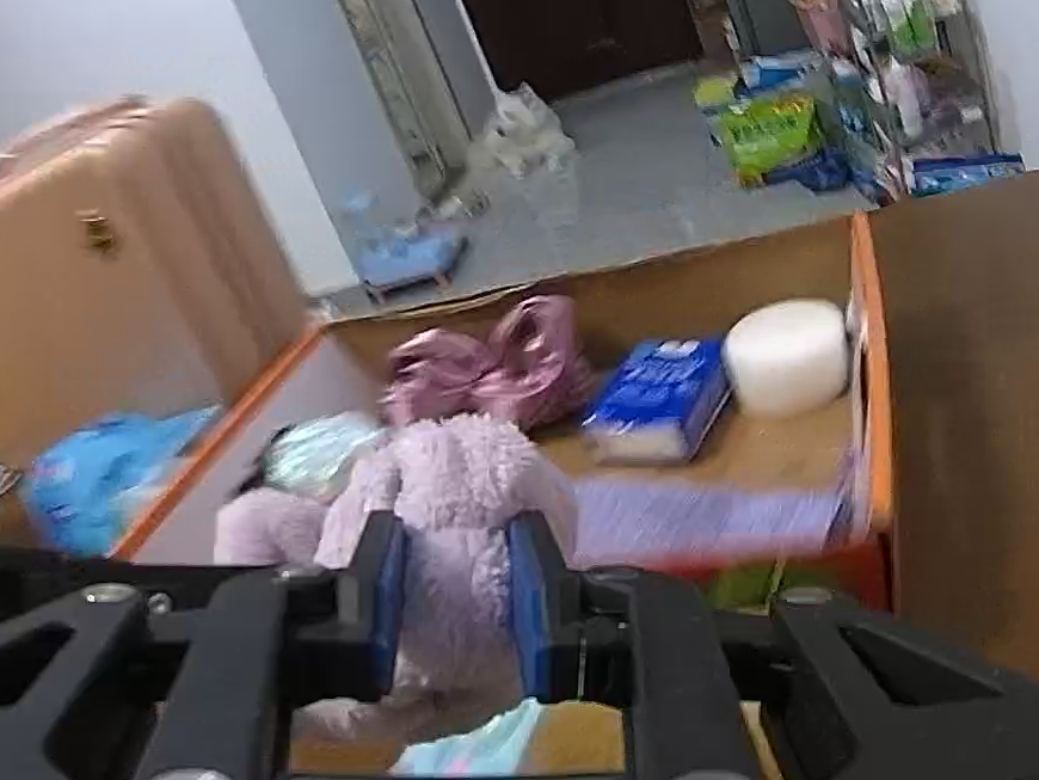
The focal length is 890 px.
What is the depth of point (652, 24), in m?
4.428
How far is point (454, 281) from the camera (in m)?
2.958
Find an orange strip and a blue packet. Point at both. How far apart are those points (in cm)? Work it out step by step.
Orange strip: at (197, 462), depth ~ 43.9 cm
Blue packet: at (668, 392), depth ~ 41.0 cm
Gap in the image plane ~ 23.5 cm
Depth gap = 43.9 - 41.0 = 2.9 cm
Straight-line distance = sqrt(gap in the image plane**2 + depth gap**2) = sqrt(23.5**2 + 2.9**2) = 23.7 cm
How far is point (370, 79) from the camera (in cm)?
351.7
